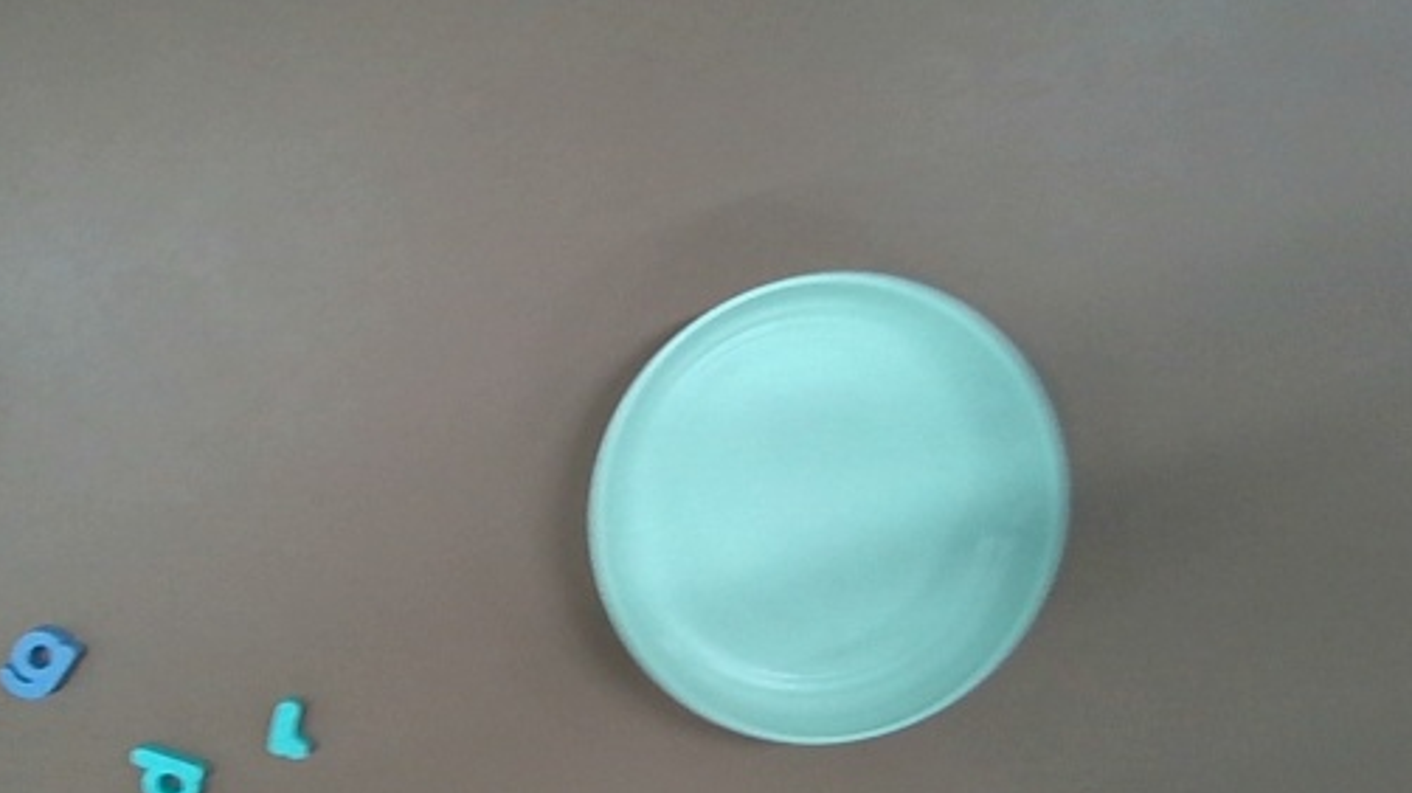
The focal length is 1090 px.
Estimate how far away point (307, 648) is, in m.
0.482
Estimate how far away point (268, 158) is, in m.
0.443
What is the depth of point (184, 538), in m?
0.471
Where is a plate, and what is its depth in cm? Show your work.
Position in the image: (828, 499)
Edge pixels: (589, 508), (1067, 508)
Apparent span = 1067 - 589 = 478 px
Actual span ~ 20.1 cm
Depth = focal length * actual span / apparent span = 1090 * 20.1 / 478 = 45.8 cm
